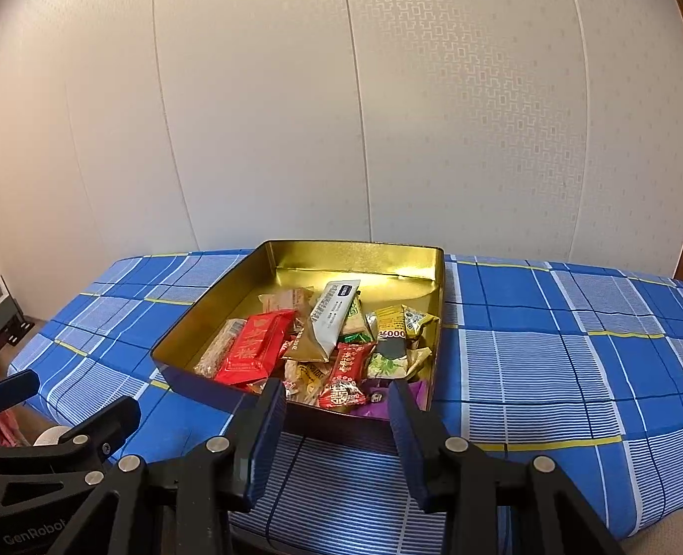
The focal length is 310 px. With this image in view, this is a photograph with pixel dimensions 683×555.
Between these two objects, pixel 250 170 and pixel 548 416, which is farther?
pixel 250 170

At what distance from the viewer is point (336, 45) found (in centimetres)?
37.9

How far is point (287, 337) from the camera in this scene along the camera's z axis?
0.308m

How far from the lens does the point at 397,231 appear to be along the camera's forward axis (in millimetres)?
529

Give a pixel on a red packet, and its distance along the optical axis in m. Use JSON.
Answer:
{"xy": [256, 349], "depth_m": 0.287}

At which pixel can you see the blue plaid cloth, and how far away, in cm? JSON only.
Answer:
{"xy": [566, 355], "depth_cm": 26.8}

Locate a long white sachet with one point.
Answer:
(336, 307)

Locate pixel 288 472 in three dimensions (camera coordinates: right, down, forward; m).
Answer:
(-0.041, 0.150, 0.199)

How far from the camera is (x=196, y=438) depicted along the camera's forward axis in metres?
0.229

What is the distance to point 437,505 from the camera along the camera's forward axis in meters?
0.060

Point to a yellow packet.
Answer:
(392, 322)

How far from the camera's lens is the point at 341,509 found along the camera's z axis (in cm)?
16.9

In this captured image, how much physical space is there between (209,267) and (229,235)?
0.307 feet

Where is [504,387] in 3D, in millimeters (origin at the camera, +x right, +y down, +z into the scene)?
(157, 103, 250)

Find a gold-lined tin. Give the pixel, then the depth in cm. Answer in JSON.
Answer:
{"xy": [342, 266], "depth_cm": 47.7}

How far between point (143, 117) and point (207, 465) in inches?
27.30

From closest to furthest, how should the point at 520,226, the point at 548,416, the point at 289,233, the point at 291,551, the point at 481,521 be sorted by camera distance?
the point at 481,521, the point at 291,551, the point at 548,416, the point at 520,226, the point at 289,233

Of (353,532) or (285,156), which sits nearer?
(353,532)

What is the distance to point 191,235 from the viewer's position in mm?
616

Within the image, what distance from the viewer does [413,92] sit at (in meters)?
0.400

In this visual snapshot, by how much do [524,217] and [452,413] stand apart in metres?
0.388

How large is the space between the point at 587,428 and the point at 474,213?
0.382 m
